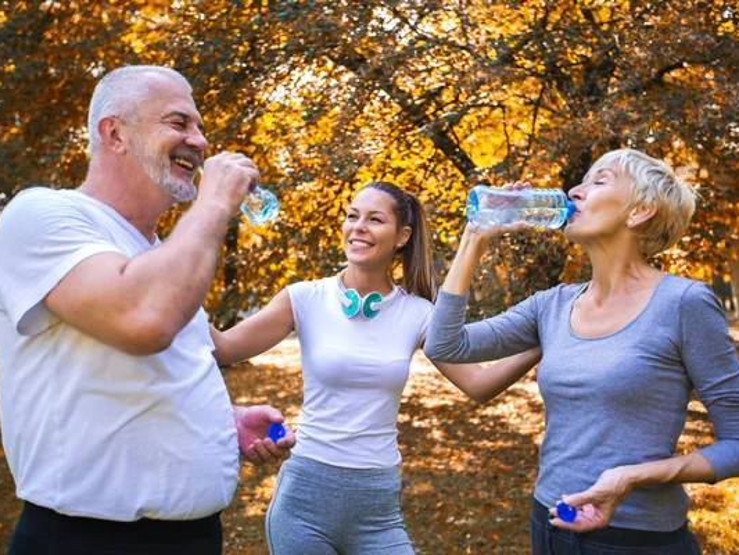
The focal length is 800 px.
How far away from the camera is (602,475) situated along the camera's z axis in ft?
7.66

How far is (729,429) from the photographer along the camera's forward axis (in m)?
2.42

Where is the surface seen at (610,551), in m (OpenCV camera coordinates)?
(0.74, 0.84, 2.45)

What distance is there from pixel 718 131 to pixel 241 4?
4927 millimetres

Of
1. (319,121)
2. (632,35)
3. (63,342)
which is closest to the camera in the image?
(63,342)

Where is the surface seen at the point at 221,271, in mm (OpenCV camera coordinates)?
(-2172, -91, 11690)

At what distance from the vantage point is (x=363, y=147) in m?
7.77

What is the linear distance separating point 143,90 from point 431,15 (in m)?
5.99

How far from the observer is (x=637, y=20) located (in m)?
7.33

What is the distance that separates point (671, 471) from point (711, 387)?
0.94 feet

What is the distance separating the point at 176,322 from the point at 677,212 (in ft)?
5.77

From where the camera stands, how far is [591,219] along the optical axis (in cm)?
275

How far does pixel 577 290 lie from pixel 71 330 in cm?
179

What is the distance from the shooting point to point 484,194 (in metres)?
3.04

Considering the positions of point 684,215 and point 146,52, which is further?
point 146,52

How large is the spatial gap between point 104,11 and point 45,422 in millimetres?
9054

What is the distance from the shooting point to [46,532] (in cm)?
207

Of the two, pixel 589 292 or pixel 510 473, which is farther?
pixel 510 473

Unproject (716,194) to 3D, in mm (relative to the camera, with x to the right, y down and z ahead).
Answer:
(3577, -851, 8272)

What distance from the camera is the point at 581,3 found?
786 centimetres

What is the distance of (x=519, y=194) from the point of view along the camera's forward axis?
3119 millimetres

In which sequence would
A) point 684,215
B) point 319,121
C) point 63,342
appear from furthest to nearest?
point 319,121
point 684,215
point 63,342

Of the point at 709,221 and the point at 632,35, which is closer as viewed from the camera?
the point at 632,35
